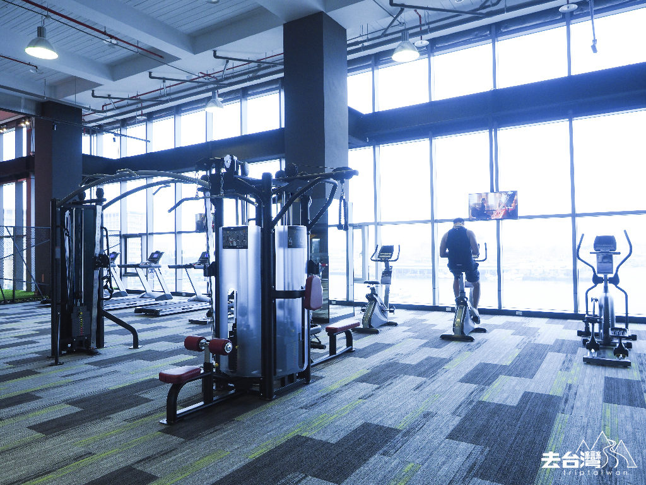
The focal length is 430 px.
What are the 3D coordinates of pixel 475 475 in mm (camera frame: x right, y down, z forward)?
(805, 1226, 2236)

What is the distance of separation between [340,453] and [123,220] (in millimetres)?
12526

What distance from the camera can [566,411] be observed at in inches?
122

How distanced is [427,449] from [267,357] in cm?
145

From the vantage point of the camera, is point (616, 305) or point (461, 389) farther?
point (616, 305)

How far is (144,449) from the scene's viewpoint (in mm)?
2568

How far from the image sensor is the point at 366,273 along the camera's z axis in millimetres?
8109

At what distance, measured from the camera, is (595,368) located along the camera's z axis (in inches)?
165

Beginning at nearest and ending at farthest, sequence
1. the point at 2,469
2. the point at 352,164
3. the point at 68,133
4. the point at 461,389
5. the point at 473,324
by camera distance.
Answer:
the point at 2,469
the point at 461,389
the point at 473,324
the point at 352,164
the point at 68,133

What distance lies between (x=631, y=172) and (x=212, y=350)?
279 inches

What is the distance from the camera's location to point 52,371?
4395 mm

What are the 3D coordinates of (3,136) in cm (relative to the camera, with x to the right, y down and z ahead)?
(-1040, -346, 1384)

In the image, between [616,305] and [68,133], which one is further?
[68,133]

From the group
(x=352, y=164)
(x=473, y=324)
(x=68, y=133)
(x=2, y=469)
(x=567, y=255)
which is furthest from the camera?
(x=68, y=133)

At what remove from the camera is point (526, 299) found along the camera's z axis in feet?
26.6

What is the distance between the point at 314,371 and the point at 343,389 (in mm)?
659

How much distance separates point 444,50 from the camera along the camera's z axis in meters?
8.29

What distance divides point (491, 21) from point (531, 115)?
185 centimetres

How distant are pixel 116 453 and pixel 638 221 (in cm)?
764

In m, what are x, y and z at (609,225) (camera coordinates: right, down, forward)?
(4.67, -0.27, 6.93)

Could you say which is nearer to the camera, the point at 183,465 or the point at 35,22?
the point at 183,465

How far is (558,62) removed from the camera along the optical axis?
734cm

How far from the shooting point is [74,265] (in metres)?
5.20
